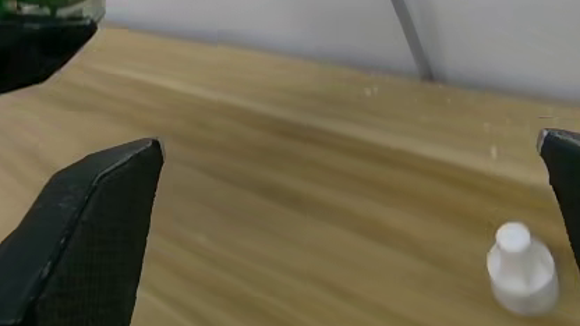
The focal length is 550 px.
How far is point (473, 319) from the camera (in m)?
0.235
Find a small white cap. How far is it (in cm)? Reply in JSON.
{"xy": [519, 259], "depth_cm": 21.3}
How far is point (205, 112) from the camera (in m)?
0.414
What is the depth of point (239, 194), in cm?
34.0
